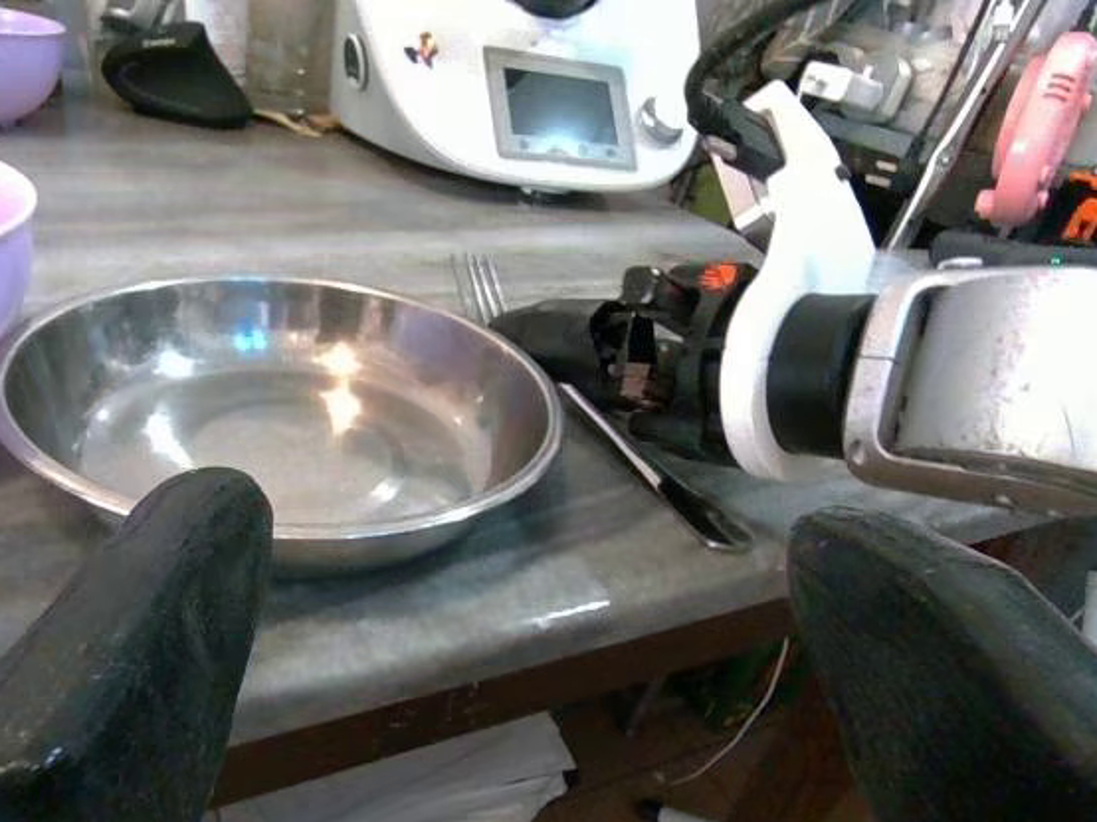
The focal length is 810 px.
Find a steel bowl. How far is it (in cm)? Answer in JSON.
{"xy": [391, 420], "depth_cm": 27.3}
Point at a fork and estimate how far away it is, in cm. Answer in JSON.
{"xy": [715, 529], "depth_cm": 24.8}
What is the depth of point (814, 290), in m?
0.234
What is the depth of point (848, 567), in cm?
8.8
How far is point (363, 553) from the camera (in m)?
0.197
